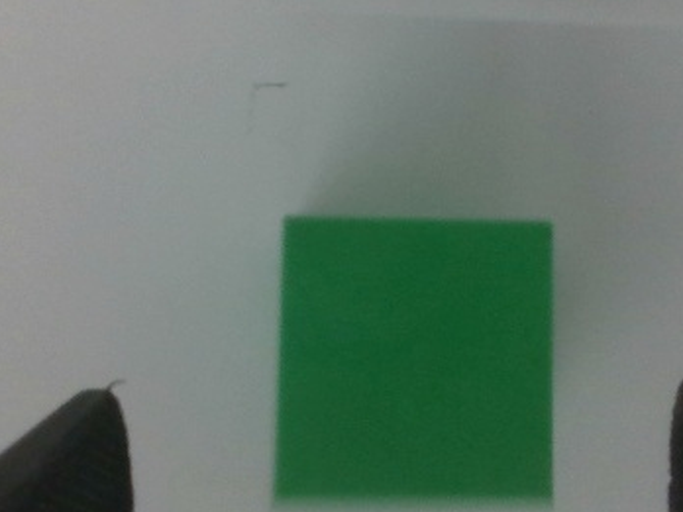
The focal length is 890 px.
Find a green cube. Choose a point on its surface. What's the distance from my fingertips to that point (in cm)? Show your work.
Where the fingertips would meet: at (406, 439), depth ≈ 11.9 cm
Green cube: at (415, 377), depth ≈ 15.0 cm
Ahead = object depth - fingertip depth = 15.0 - 11.9 = 3.1 cm
Right of the fingertips ≈ 0.2 cm
Down from the fingertips ≈ -0.3 cm
Distance = √(ahead² + right² + down²) = √(3.1² + 0.2² + (-0.3)²) = 3.1 cm
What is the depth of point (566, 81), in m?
0.210
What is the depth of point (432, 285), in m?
0.152
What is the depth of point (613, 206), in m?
0.209
